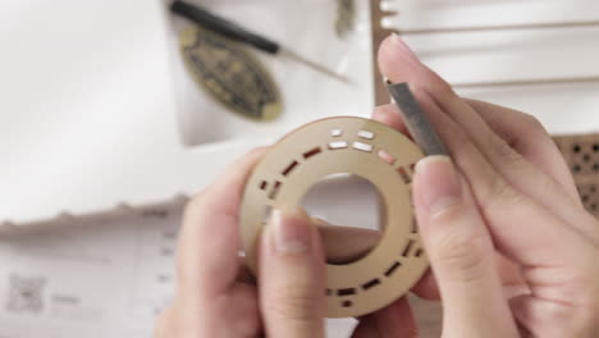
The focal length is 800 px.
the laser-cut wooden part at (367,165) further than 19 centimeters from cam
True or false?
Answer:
True.
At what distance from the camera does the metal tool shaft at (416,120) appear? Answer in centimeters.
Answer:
28.2
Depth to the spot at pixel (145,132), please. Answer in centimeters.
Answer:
42.9
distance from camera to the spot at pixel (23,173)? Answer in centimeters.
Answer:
43.3
